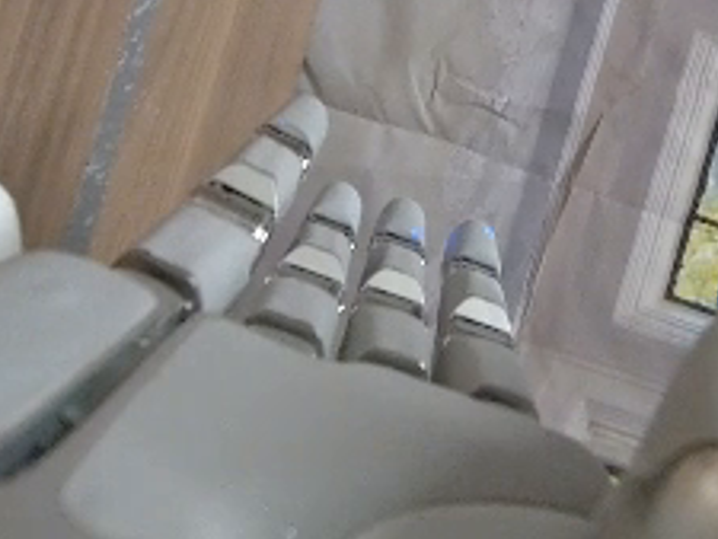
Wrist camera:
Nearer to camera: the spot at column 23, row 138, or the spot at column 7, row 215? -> spot at column 7, row 215
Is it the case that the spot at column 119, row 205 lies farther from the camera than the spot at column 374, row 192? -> no
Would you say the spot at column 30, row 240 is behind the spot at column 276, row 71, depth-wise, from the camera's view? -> no
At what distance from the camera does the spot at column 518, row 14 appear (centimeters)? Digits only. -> 48.3
